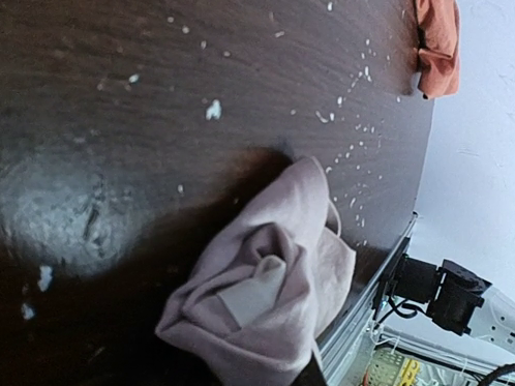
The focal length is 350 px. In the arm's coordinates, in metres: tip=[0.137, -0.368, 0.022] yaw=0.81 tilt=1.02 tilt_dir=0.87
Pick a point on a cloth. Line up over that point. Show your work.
Cloth: at (270, 280)
Going straight down, the gripper lands at: (216, 329)
Error right in the picture ≈ -0.005 m (as if seen from straight overhead; perspective puts the point's pixel right of the landing spot)
Error up in the picture ≈ 0.034 m
Picture right, in the arm's axes = (cos(yaw), sin(yaw)) = (cos(0.81), sin(0.81)) = (0.689, 0.724)
Picture up, in the arm's axes = (-sin(yaw), cos(yaw)) = (-0.724, 0.689)
Move = error right * picture right + error up * picture up = -0.005 * (0.689, 0.724) + 0.034 * (-0.724, 0.689) = (-0.028, 0.020) m
New position = tip + move = (0.137, -0.368) + (-0.028, 0.020) = (0.109, -0.348) m
Distance to move = sqrt((-0.028)^2 + 0.020^2) = 0.034 m
Lined up before the move (within 0.02 m)? 0.034 >= 0.02, so no
